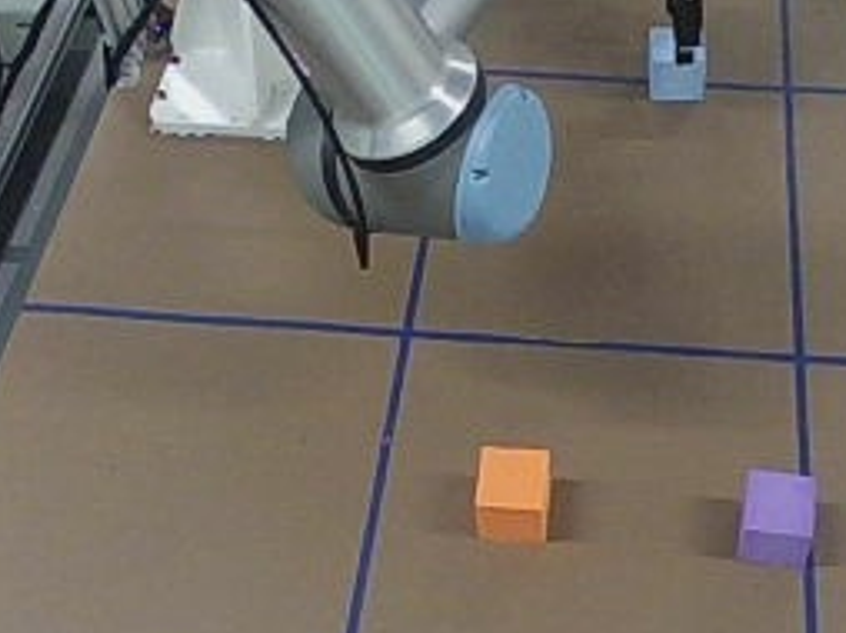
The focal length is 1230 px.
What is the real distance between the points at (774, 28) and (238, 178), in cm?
67.4
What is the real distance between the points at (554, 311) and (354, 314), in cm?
20.5
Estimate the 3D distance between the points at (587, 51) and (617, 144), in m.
0.17
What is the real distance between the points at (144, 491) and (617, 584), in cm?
44.8
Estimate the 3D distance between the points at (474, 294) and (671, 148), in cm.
30.2
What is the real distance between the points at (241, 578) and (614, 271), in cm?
49.1
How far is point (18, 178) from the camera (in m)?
2.46
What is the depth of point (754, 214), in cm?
134.6
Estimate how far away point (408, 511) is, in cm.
113.1
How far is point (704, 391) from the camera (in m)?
1.21
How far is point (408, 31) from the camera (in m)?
0.81
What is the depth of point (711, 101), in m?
1.44
